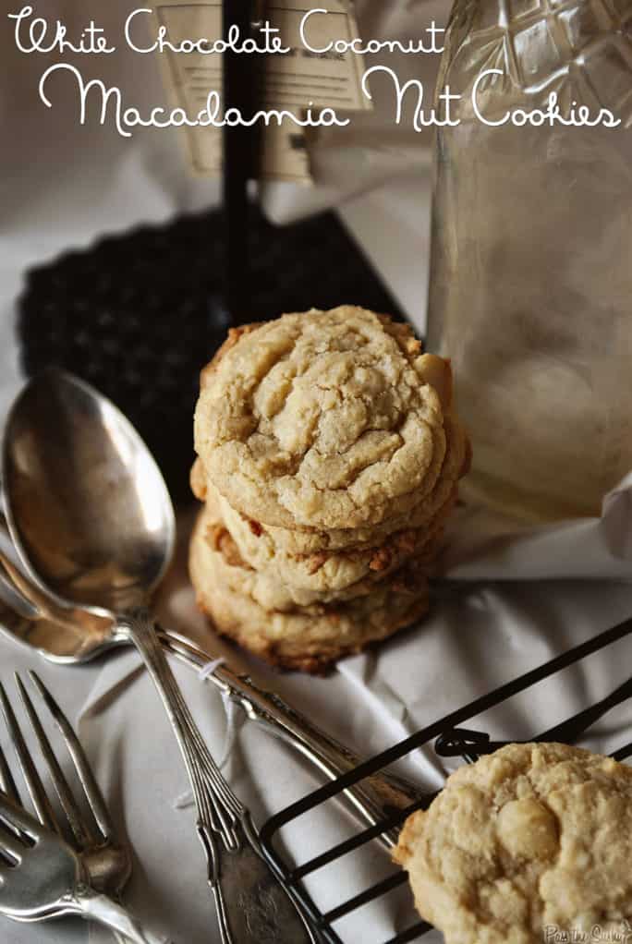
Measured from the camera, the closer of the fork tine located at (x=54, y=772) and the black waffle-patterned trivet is the fork tine.
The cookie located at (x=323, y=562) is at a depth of 418 millimetres.
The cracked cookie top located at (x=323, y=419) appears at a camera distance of 409 millimetres.
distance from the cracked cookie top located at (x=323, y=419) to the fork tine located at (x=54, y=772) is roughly 120 millimetres
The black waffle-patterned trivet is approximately 120 millimetres in width.
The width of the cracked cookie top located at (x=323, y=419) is 67 millimetres.
